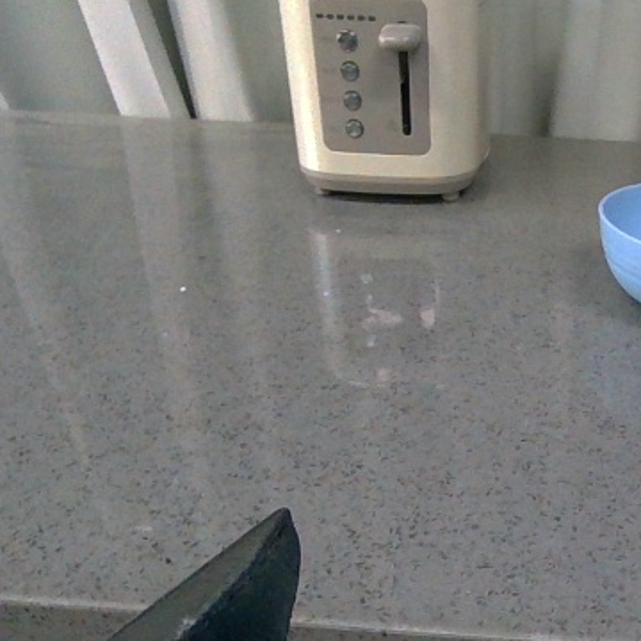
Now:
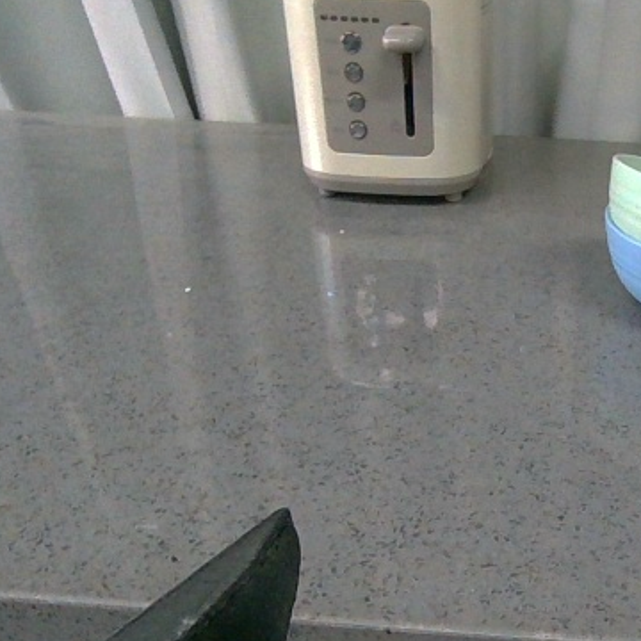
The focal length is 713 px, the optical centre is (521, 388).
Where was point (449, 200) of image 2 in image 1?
[446, 199]
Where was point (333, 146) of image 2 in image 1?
[330, 145]
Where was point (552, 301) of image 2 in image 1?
[549, 301]
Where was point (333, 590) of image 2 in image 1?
[329, 592]
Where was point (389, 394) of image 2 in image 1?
[385, 394]
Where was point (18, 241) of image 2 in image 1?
[13, 240]
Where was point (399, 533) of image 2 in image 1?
[395, 534]
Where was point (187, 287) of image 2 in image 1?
[183, 287]
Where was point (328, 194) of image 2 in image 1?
[324, 194]
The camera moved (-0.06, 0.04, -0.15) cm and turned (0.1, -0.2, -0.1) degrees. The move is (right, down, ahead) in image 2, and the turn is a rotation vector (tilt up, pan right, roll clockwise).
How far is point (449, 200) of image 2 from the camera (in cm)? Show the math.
In image 1: (446, 199)
Lens distortion: small
Corrected for the turn = (446, 199) rotated by (-0.1, 0.2, 0.1) degrees = (449, 200)
Shift in x = 449 − 449 = 0 px, too small to triangulate
Estimated depth ≈ 59.8 cm
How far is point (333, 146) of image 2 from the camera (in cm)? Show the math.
In image 1: (330, 145)
Lens distortion: small
Corrected for the turn = (330, 145) rotated by (-0.1, 0.2, 0.1) degrees = (333, 146)
Shift in x = 333 − 333 = 0 px, too small to triangulate
Estimated depth ≈ 55.3 cm
